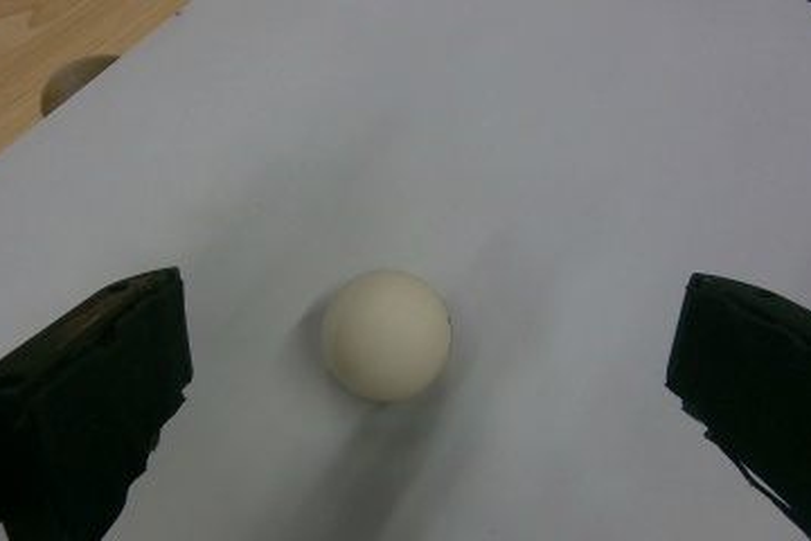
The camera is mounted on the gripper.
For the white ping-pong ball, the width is 39 mm.
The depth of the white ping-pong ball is 136 mm.
